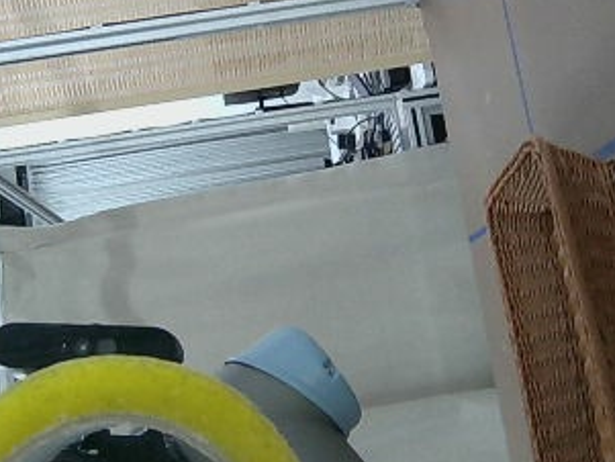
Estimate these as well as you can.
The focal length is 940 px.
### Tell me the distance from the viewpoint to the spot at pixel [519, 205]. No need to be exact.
Approx. 96 cm

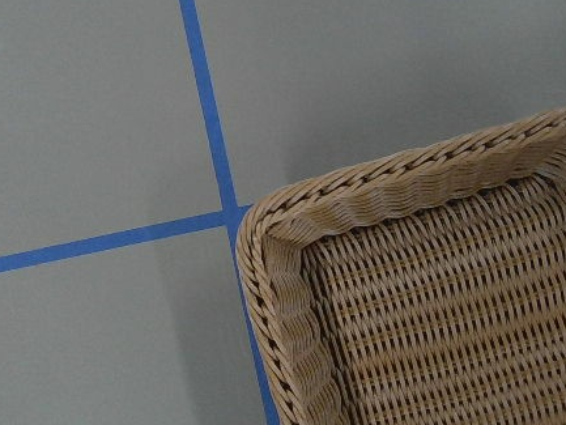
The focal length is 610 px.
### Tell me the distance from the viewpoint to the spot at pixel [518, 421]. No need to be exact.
Approx. 38 cm

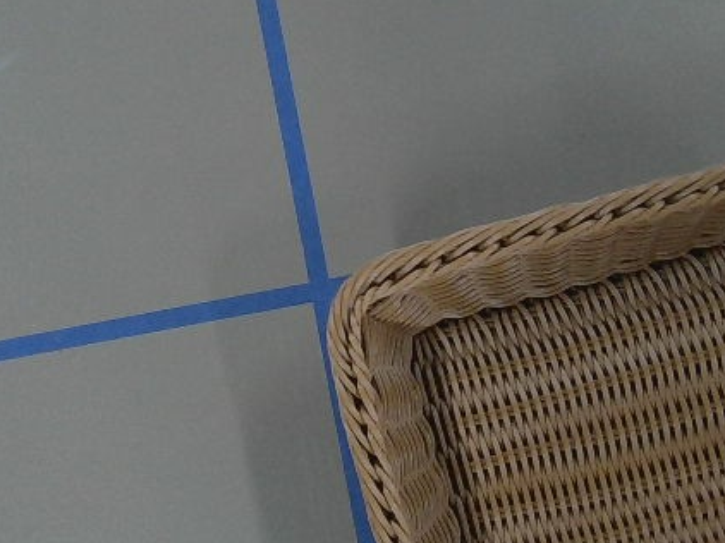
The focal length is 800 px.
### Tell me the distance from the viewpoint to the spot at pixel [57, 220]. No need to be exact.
Approx. 40 cm

